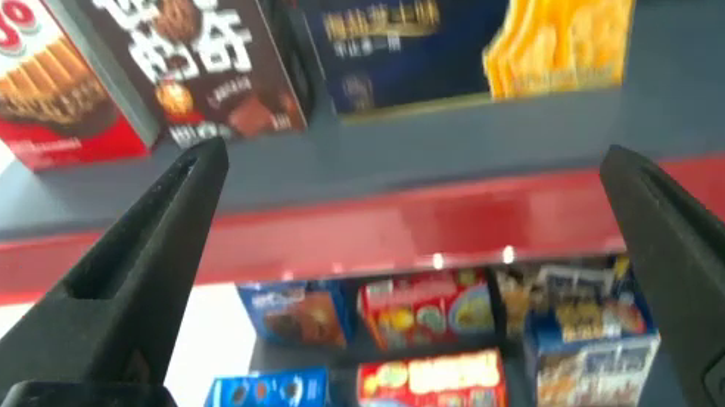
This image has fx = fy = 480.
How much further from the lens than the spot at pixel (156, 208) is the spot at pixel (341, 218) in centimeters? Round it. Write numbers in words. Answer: fourteen centimetres
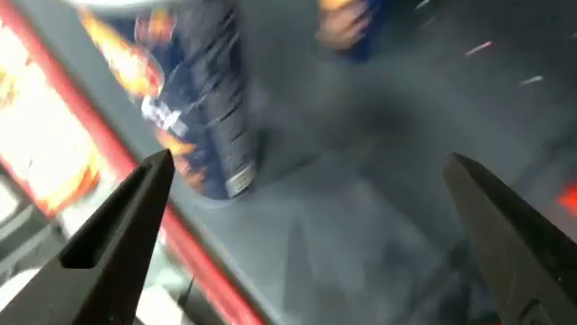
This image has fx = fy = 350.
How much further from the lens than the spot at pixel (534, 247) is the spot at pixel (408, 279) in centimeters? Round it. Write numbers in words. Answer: twenty-two centimetres
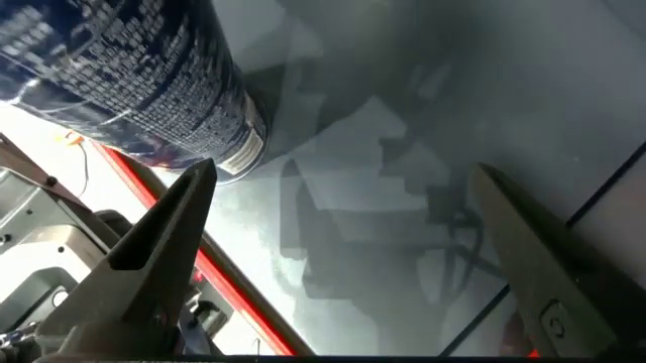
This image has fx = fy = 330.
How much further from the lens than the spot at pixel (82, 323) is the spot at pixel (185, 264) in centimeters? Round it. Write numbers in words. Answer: three centimetres
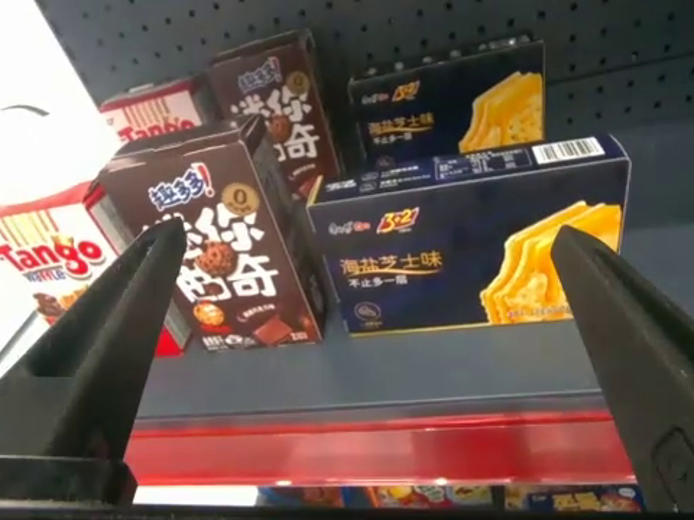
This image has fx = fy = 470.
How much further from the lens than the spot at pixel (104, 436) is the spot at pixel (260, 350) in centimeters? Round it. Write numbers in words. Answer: twenty-four centimetres
